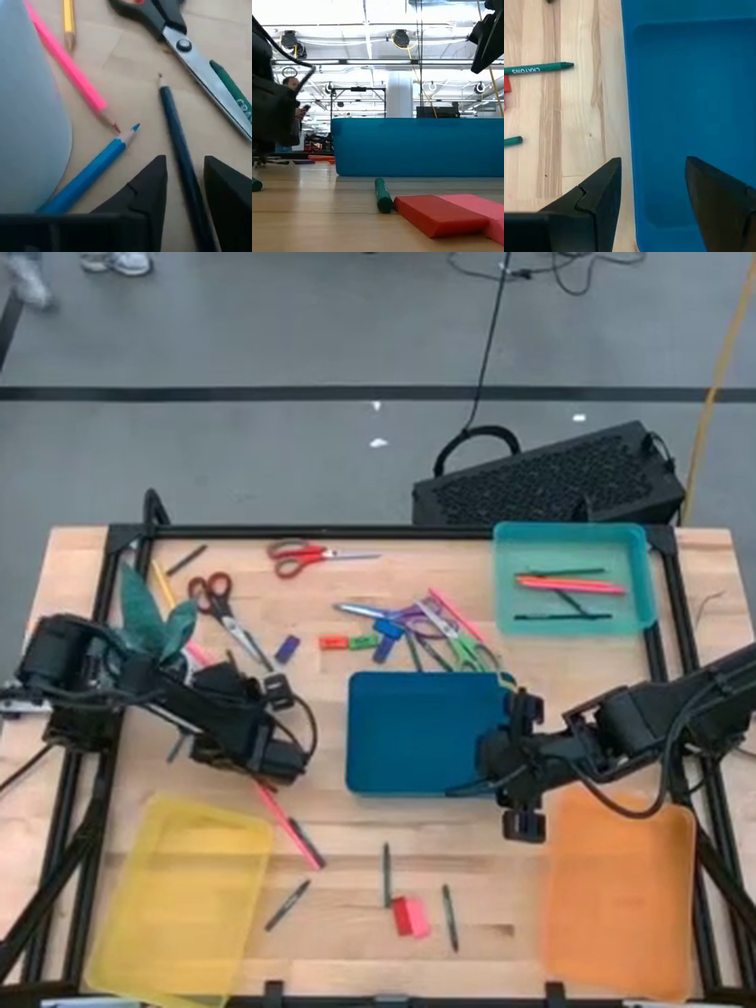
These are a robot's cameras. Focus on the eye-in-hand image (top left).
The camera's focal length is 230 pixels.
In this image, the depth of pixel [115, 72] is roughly 5.7 in.
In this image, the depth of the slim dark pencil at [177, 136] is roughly 4.6 in.
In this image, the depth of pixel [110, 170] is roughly 4.4 in.
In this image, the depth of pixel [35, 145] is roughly 3.3 in.
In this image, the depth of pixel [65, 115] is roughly 4.5 in.
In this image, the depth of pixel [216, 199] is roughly 3.2 in.
